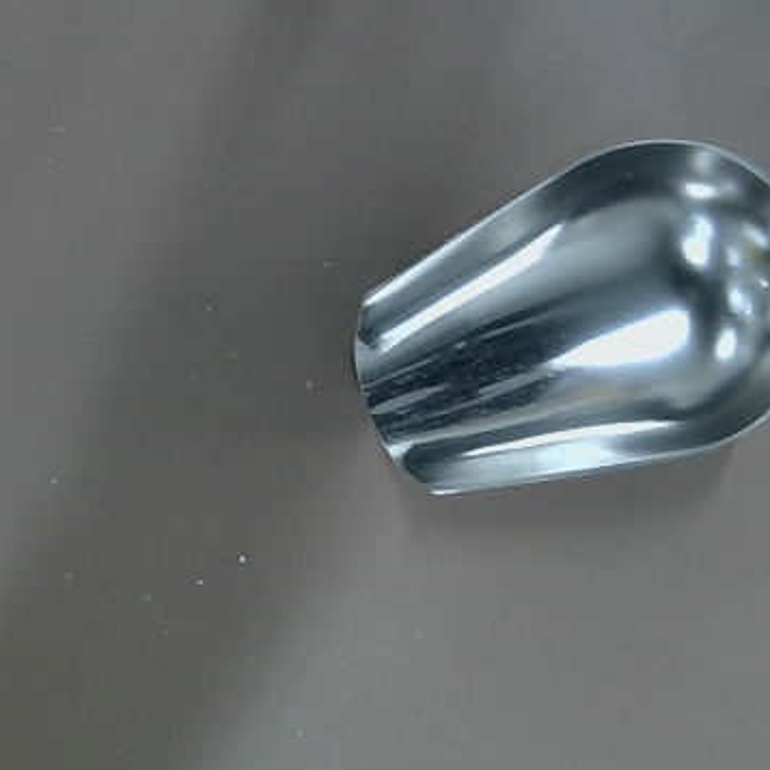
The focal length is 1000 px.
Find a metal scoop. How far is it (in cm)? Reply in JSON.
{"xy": [628, 315], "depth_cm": 31.7}
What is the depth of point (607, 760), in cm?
33.3
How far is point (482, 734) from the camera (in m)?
0.33
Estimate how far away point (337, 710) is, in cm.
33.6
